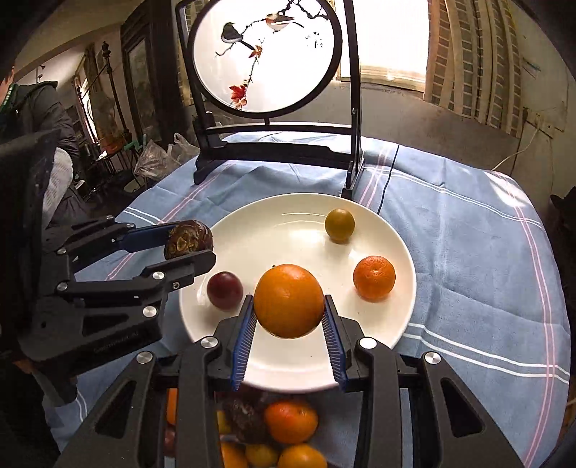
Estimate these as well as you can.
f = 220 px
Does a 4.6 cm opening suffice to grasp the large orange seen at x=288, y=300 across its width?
yes

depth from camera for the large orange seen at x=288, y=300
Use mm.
102 mm

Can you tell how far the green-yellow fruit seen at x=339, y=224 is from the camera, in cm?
26.3 cm

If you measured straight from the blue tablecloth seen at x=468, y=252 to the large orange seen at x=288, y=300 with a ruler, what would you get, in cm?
29.6 cm

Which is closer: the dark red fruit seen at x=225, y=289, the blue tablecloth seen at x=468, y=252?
the dark red fruit

